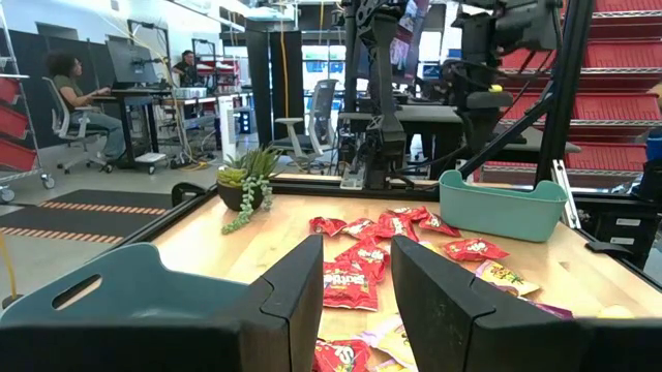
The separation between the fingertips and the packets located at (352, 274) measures 316 mm.
